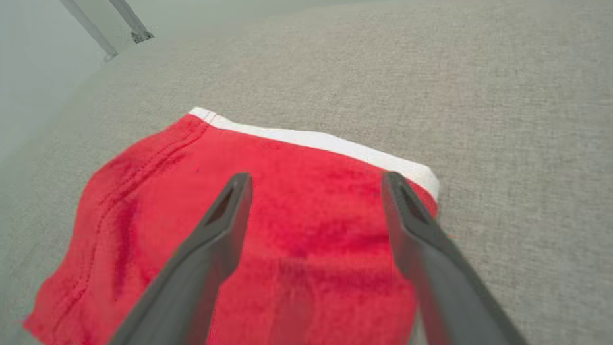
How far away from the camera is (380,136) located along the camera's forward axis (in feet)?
0.652

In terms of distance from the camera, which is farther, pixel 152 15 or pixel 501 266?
pixel 152 15

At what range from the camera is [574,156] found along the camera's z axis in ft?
0.502

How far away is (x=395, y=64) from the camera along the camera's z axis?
237 millimetres

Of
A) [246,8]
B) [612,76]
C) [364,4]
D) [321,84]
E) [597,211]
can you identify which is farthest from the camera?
[246,8]

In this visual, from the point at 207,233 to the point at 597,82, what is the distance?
21.5 cm

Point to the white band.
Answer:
[312,140]

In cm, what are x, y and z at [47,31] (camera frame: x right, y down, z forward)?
(-64.7, -35.2, 77.0)

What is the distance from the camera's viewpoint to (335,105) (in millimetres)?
231

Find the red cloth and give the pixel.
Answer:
(312, 235)

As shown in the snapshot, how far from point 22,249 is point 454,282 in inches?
13.78

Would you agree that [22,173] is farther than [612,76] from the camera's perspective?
Yes

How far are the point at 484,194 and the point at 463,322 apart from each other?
0.362ft

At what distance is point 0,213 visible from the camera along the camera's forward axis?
33.0 cm

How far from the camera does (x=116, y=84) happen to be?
419 mm

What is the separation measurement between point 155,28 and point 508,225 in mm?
1050

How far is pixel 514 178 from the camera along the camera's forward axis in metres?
0.156

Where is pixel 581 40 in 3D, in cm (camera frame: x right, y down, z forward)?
(17.2, -8.2, 19.6)

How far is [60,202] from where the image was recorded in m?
0.293
